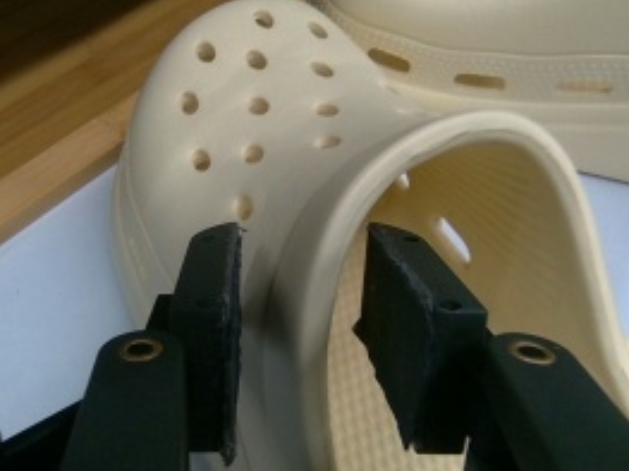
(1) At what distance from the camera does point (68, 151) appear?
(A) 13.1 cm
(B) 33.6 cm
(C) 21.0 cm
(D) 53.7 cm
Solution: C
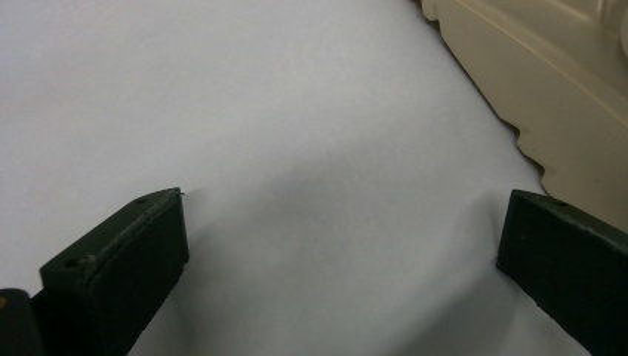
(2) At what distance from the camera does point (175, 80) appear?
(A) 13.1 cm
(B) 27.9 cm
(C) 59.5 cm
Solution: A
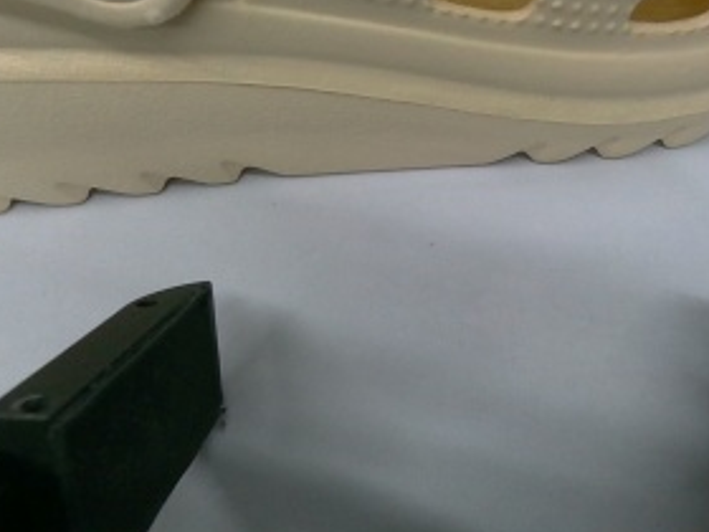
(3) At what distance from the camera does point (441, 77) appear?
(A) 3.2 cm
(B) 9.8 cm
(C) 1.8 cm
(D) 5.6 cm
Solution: B
